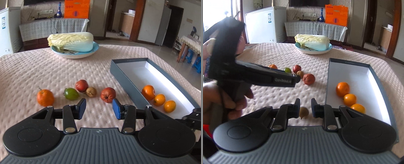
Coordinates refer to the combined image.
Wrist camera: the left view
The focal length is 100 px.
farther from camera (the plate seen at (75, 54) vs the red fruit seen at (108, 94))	the plate
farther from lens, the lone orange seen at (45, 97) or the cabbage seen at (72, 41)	the cabbage
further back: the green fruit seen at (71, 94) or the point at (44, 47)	the point at (44, 47)
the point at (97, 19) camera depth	176.9 centimeters
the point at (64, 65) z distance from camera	31.5 centimeters
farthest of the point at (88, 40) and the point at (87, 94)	the point at (88, 40)
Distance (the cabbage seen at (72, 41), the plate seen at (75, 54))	7.3 centimeters
